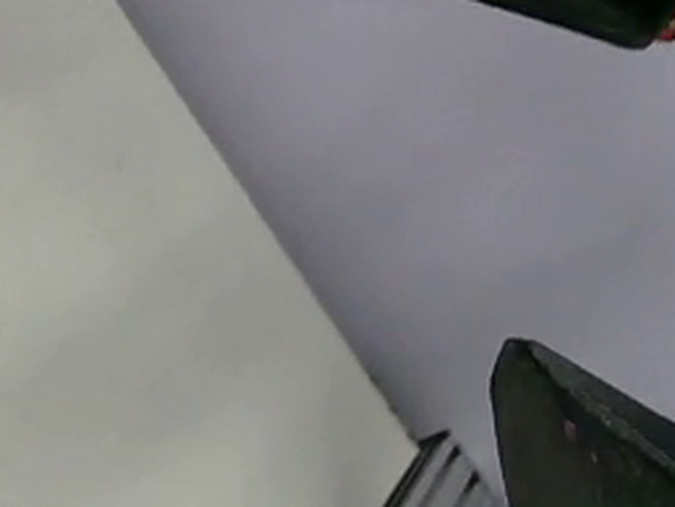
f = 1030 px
The real-world distance between the surface at (299, 273) and the surface at (283, 294) is approximately 4.0 cm.
The surface at (98, 82) sits 79.0 cm from the camera.
The surface at (527, 401) lies at roughly 13.5 cm from the camera.
The z-distance from the camera to the surface at (221, 205) is 83.9 cm.
In camera coordinates, the surface at (283, 294) has a depth of 85.1 cm.
